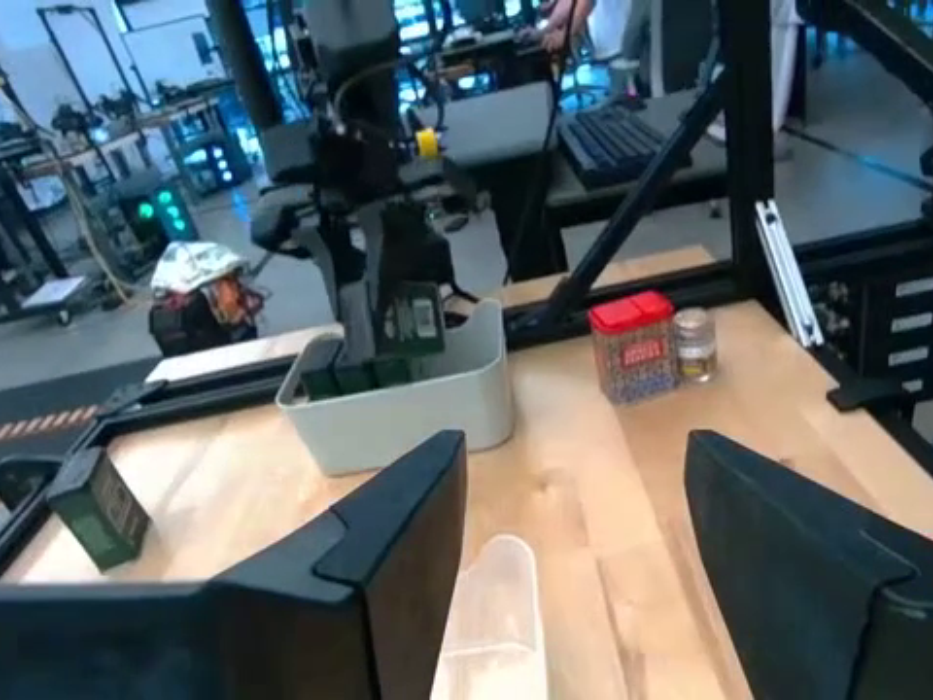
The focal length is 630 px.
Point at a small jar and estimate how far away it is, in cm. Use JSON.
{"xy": [694, 319], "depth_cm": 55.0}
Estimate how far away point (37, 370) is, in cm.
323.8
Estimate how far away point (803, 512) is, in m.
0.073
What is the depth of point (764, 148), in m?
0.602
